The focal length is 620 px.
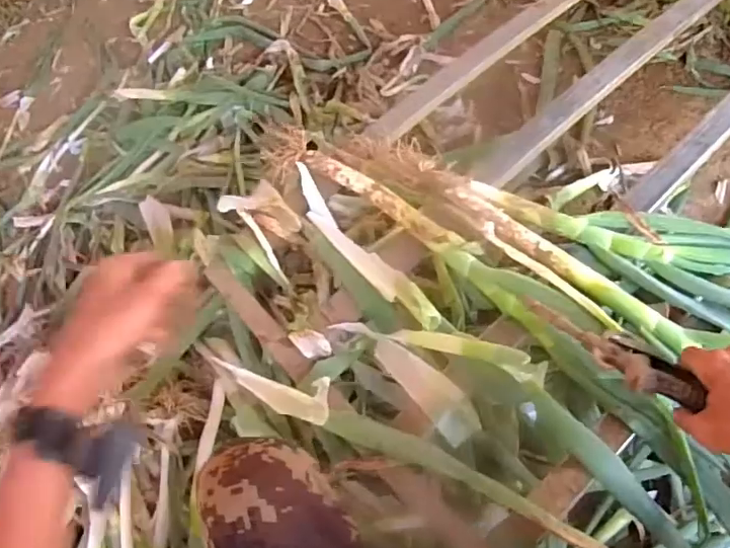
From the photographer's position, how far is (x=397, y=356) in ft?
2.296

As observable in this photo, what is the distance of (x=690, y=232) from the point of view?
2.124ft

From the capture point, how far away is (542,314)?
626mm

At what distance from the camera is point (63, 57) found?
1823 millimetres

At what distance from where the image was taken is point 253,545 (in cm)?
45.3

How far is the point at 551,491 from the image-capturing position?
0.588 m

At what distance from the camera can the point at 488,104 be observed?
1.239 meters

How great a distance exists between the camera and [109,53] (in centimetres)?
165.5

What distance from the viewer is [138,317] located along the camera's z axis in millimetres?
428
